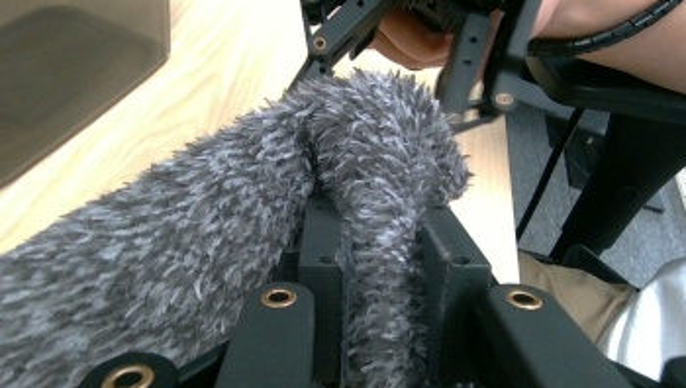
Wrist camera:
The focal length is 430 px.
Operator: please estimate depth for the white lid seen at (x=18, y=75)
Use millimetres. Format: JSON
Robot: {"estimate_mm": 213}
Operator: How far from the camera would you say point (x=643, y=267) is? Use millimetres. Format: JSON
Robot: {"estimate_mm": 1197}
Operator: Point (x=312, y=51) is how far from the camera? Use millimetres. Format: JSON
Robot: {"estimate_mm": 171}
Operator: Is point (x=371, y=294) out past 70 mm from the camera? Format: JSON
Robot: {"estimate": true}
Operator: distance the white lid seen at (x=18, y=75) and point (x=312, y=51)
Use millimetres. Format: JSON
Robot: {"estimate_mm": 158}
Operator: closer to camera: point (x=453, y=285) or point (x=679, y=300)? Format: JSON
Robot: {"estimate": "point (x=453, y=285)"}
